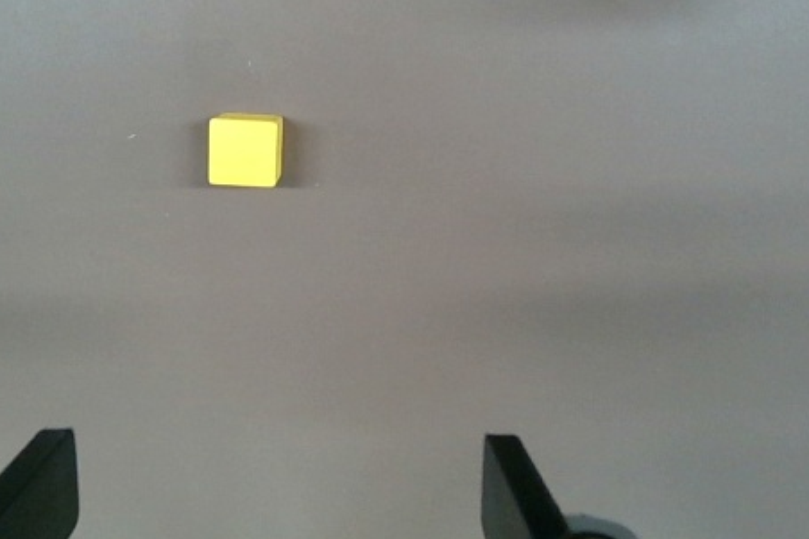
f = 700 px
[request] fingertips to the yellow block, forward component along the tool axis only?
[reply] Approximately 35.8 cm
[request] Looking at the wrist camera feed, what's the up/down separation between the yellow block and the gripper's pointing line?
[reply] Up 6.1 cm
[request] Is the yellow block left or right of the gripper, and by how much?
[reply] Left 4.9 cm
